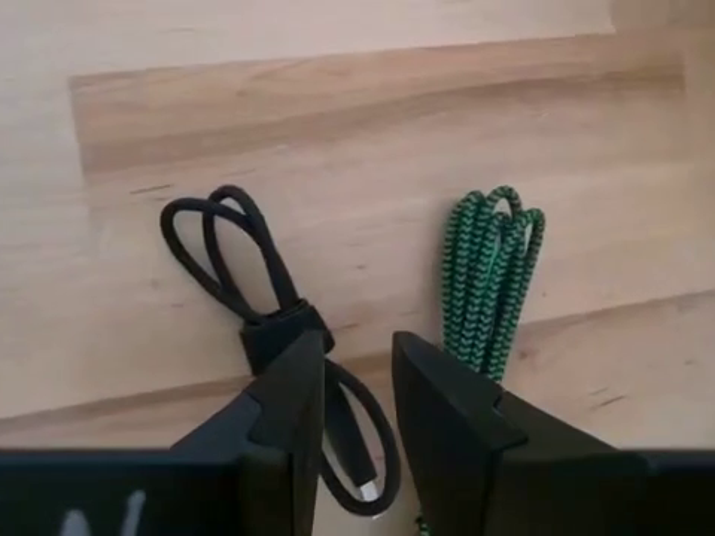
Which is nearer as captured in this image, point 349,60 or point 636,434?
point 349,60

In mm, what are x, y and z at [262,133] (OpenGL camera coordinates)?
(-28, 40, -141)

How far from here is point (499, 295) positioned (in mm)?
150

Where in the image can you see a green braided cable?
(489, 276)

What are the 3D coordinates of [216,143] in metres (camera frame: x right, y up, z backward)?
(-0.041, 0.036, -0.138)

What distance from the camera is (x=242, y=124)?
139mm

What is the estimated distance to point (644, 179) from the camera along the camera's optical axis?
17.3 cm

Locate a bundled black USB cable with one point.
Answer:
(253, 283)

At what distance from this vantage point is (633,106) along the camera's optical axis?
0.561 feet

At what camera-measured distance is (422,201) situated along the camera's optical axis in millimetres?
153

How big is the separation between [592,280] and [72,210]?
0.165 m

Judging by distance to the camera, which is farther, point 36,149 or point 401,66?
point 401,66

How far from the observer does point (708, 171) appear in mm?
179

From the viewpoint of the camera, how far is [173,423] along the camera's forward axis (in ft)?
0.447

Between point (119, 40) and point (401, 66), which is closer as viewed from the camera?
point (119, 40)

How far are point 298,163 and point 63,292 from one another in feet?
0.252

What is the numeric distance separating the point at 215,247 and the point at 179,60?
5.5 cm

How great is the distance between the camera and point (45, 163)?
127mm

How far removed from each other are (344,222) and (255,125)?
0.128 feet
